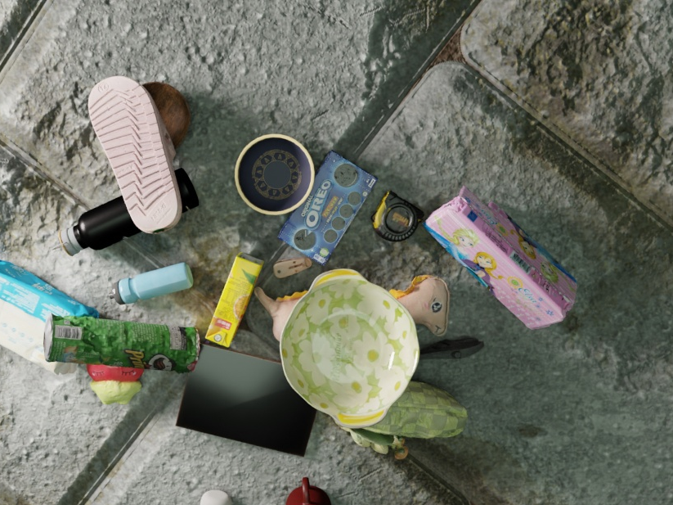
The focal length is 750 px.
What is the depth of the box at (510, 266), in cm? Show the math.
Opposite edges: (444, 204), (564, 319)
Actual size ≈ 23.9 cm
Apparent size = √((564 - 444)² + (319 - 204)²) = 166 px
Depth = focal length × actual size / apparent size = 750 × 23.9 / 166 = 108.0 cm
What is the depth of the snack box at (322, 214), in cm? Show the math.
Opposite edges: (355, 164), (300, 252)
Actual size ≈ 15.2 cm
Apparent size = √((355 - 300)² + (252 - 164)²) = 104 px
Depth = focal length × actual size / apparent size = 750 × 15.2 / 104 = 109.6 cm
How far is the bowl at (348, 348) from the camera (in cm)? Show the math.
Opposite edges: (292, 309), (407, 386)
Actual size ≈ 19.5 cm
Apparent size = √((407 - 292)² + (386 - 309)²) = 138 px
Depth = focal length × actual size / apparent size = 750 × 19.5 / 138 = 106.0 cm
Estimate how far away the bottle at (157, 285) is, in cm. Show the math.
Opposite edges: (111, 295), (191, 273)
Actual size ≈ 12.7 cm
Apparent size = √((191 - 111)² + (295 - 273)²) = 83 px
Depth = focal length × actual size / apparent size = 750 × 12.7 / 83 = 114.8 cm
